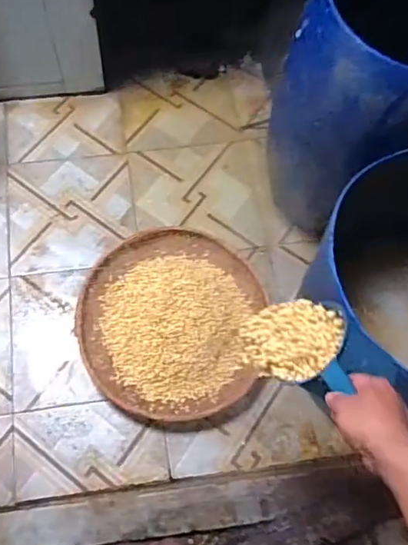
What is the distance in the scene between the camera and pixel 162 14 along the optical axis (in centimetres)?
173.9

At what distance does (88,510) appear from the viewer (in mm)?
1186

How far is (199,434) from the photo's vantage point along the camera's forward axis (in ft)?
4.61

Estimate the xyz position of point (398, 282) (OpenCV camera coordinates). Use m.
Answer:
(0.522, 0.024, 1.445)

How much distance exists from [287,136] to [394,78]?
1.079 ft

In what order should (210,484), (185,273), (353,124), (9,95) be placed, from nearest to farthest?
(353,124), (210,484), (185,273), (9,95)

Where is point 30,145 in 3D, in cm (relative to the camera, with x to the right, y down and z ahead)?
(-59.2, -43.3, 168.3)

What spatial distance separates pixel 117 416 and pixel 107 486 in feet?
0.57

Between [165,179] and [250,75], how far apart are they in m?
0.49

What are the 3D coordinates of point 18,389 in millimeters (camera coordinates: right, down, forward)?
(-521, 326, 1408)

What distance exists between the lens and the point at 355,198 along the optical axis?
5.654ft

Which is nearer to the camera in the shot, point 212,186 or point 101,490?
point 101,490

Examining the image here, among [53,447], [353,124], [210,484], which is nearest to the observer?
[353,124]

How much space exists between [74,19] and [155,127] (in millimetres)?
431

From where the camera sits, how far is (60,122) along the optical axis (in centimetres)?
171.3

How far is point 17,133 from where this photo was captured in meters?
1.69

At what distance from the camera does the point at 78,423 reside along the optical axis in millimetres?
1386

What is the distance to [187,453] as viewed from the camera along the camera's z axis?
1386 mm

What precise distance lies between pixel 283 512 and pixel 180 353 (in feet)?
1.48

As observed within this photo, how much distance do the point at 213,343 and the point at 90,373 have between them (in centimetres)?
34.7

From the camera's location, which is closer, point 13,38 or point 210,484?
point 210,484

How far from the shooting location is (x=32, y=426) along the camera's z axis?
1374 millimetres

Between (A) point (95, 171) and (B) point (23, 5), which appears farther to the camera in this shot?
(A) point (95, 171)
